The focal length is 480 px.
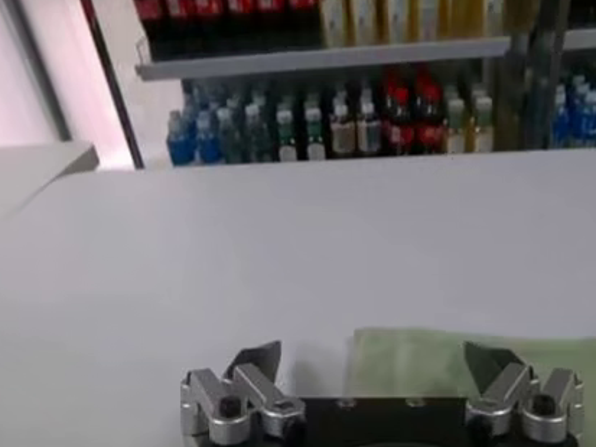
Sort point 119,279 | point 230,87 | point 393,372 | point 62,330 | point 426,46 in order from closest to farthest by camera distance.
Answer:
point 393,372
point 62,330
point 119,279
point 426,46
point 230,87

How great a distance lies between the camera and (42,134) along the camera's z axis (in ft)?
6.785

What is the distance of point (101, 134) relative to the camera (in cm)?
210.7

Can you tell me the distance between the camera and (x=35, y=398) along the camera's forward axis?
23.3cm

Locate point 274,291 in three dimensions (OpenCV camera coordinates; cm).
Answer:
(-1.3, 4.0, 27.7)

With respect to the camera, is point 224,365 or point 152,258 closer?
point 224,365

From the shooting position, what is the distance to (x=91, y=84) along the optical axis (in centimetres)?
200.0

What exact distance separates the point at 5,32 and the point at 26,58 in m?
0.104

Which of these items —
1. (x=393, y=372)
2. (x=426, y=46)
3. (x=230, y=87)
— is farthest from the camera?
(x=230, y=87)

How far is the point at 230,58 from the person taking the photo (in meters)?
1.136

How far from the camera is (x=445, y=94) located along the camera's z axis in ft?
3.929

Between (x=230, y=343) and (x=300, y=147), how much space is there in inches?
41.96

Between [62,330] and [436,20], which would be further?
[436,20]

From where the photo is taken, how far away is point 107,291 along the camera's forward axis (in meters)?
0.298

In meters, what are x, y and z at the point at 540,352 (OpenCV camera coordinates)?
(0.114, 0.061, 0.212)

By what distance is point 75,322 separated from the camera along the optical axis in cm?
27.8

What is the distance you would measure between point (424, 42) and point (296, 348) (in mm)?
1029

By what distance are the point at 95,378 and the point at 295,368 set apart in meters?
0.098

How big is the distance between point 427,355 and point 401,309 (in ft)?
0.115

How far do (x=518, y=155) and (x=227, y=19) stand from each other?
93.4 cm

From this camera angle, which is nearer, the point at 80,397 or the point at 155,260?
the point at 80,397

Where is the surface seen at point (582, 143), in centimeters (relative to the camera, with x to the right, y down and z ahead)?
(71.9, -20.3, 114.3)

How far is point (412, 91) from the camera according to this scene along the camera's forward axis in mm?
1210
